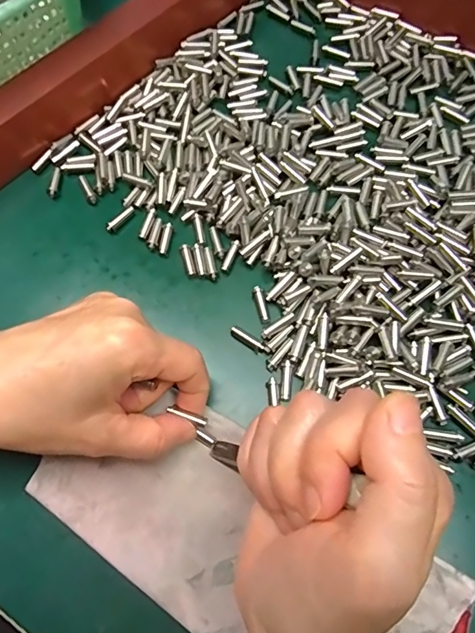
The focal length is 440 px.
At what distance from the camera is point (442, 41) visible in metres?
0.313

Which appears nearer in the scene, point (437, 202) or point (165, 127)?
point (437, 202)

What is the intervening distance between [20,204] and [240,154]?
146 mm

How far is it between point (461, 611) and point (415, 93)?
0.305 metres

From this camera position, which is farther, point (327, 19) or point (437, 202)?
point (327, 19)

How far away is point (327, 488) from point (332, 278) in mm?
139

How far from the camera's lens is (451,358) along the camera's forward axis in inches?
9.39

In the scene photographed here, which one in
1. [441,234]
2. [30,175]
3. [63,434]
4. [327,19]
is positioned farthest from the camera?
[327,19]

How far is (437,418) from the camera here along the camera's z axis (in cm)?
22.6

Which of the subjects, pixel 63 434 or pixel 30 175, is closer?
pixel 63 434

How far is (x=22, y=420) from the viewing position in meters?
0.172

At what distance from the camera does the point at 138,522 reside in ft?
0.701

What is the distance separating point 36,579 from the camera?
0.686ft

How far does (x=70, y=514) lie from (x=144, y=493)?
0.117ft

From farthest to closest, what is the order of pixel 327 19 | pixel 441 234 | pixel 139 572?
1. pixel 327 19
2. pixel 441 234
3. pixel 139 572

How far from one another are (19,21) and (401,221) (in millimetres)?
252

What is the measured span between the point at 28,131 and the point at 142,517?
0.789ft

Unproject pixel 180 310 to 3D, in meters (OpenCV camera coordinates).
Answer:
(-0.033, -0.003, 0.258)

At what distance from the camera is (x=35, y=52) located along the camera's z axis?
0.283 metres

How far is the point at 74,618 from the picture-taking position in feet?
0.667

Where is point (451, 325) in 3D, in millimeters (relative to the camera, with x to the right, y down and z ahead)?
(116, 5, 240)

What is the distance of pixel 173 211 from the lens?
27.5 centimetres

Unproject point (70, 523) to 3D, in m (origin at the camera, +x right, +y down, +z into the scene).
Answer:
(-0.080, 0.099, 0.212)
